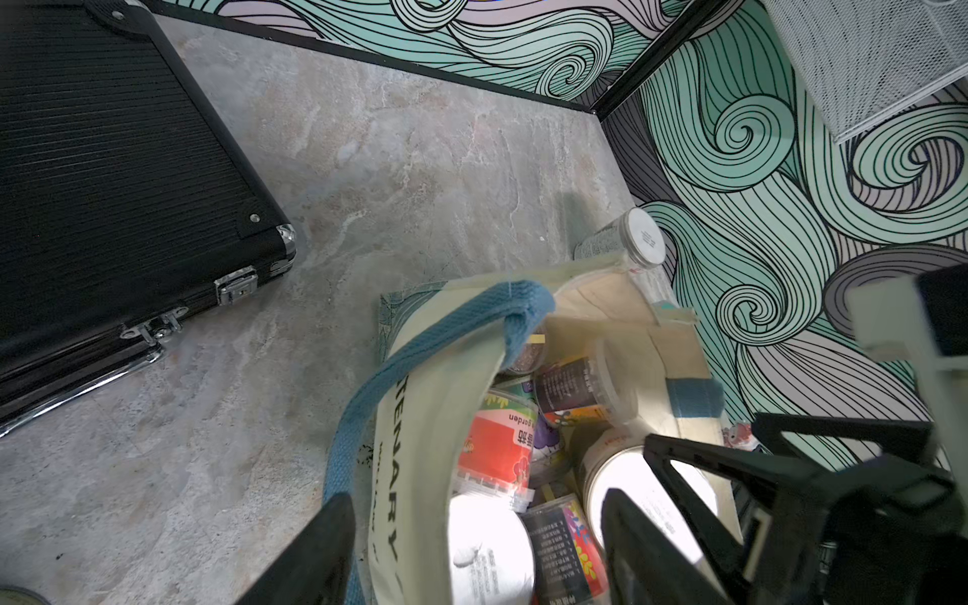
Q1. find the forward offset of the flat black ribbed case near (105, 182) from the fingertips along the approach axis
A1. about 16.0 centimetres

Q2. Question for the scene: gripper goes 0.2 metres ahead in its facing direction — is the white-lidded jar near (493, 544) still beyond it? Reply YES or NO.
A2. NO

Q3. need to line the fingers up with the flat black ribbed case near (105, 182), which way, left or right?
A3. left

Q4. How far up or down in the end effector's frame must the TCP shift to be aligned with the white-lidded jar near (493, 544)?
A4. down 14.1 centimetres

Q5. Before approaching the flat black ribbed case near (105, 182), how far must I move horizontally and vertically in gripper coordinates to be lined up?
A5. left 23.2 centimetres and up 5.9 centimetres

